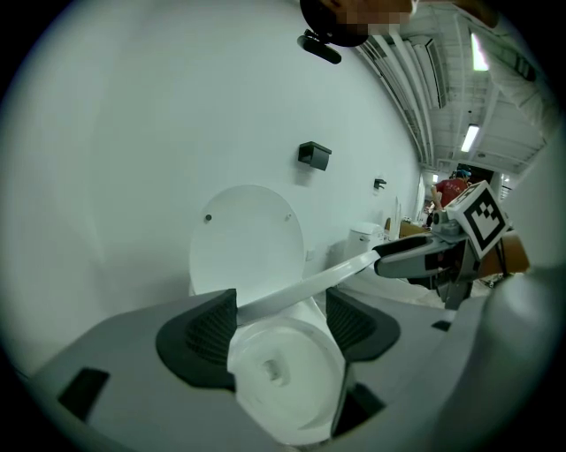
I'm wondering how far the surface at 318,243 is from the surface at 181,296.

1010 mm

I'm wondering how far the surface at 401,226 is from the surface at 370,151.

1335 mm

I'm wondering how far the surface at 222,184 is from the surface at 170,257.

442 mm

